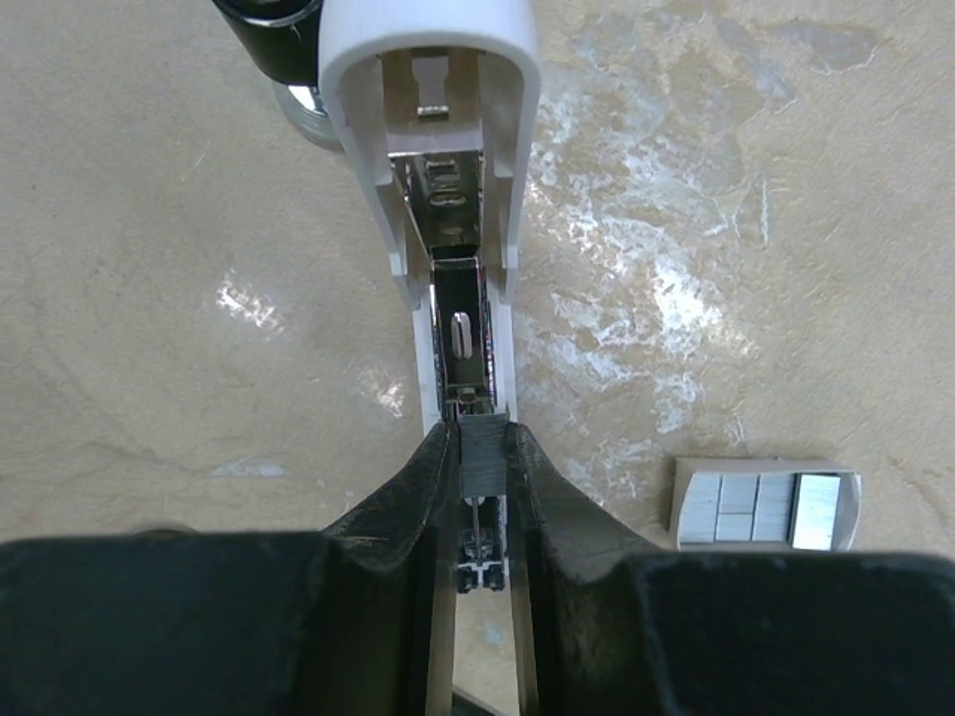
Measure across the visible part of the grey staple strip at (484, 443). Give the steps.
True size ≈ 2.1 cm
Endpoints: (483, 415), (486, 496)
Size in pixels = sqrt((486 - 483)^2 + (496 - 415)^2) = 81 px
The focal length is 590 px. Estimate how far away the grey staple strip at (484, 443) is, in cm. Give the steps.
Depth = focal length * true size / size in pixels = 590 * 2.1 / 81 = 15.3 cm
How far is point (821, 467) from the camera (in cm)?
18.8
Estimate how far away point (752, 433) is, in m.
0.196
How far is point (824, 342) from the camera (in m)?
0.191
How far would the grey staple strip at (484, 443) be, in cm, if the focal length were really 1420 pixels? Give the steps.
Depth = focal length * true size / size in pixels = 1420 * 2.1 / 81 = 36.8 cm
